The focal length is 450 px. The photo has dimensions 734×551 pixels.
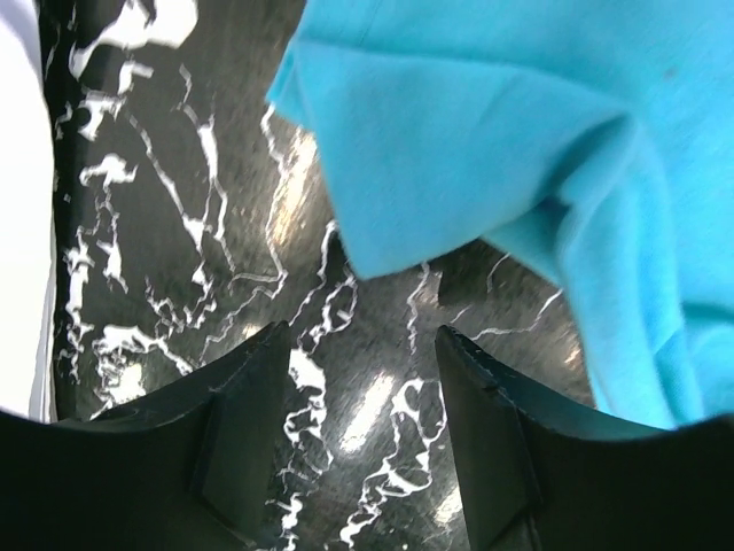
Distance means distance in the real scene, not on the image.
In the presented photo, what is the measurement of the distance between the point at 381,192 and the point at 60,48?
0.111 metres

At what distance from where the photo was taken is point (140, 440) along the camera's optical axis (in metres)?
0.052

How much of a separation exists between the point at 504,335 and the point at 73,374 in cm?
20.1

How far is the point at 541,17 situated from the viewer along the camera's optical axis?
0.370 ft

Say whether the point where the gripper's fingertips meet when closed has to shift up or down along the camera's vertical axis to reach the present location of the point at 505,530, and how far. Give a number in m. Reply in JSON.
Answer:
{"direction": "down", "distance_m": 0.027}

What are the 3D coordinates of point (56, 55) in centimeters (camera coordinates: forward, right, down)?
(14.0, -9.8, -7.1)

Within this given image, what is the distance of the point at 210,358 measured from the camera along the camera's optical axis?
0.637 ft

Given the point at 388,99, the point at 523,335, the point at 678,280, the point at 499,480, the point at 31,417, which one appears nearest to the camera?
the point at 499,480

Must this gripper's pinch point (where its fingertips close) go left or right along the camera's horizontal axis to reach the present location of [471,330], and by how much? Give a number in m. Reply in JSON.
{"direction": "right", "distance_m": 0.040}

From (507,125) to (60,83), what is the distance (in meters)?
0.141

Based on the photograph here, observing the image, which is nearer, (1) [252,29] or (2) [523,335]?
(1) [252,29]

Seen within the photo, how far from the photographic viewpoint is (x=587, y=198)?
10.8 centimetres

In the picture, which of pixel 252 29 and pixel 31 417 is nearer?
pixel 252 29

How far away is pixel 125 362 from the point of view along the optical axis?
8.04 inches

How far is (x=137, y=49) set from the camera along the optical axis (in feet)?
0.442

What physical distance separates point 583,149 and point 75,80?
154mm

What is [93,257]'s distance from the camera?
17.7 centimetres

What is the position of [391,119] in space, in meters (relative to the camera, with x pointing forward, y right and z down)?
(0.120, 0.006, -0.043)

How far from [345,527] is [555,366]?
0.150 metres

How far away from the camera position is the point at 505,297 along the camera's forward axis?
15.6 centimetres

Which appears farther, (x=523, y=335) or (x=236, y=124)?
(x=523, y=335)

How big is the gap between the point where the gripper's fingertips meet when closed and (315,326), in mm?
33

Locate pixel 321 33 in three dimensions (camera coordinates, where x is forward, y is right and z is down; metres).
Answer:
(0.122, -0.013, -0.067)

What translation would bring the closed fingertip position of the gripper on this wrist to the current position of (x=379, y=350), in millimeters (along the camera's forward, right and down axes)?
(27, 6, 9)

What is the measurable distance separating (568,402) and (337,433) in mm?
137

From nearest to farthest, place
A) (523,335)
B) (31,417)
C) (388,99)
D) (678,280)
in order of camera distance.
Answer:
(388,99) < (678,280) < (523,335) < (31,417)

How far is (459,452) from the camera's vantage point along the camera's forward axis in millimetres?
121
